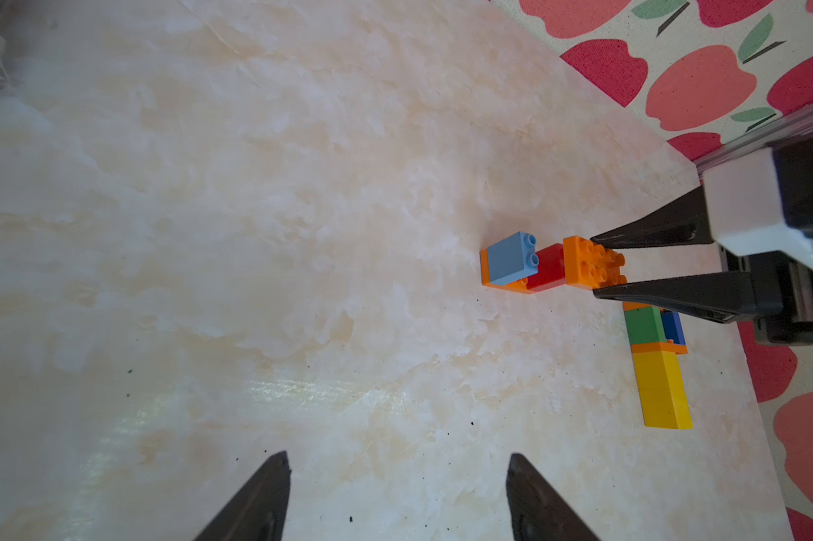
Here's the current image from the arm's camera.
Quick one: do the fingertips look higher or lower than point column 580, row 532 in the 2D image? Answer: In the 2D image, the fingertips appear higher than point column 580, row 532.
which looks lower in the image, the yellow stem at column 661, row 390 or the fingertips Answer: In the image, the fingertips appear lower than the yellow stem at column 661, row 390.
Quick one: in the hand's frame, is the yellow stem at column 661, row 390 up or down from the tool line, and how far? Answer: The gripper's vertical error to the yellow stem at column 661, row 390, expressed in its own frame, is 0.172 meters down.
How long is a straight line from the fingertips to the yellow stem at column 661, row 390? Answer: Around 0.397 meters to the yellow stem at column 661, row 390.
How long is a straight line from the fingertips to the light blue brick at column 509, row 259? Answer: Around 0.210 meters to the light blue brick at column 509, row 259.
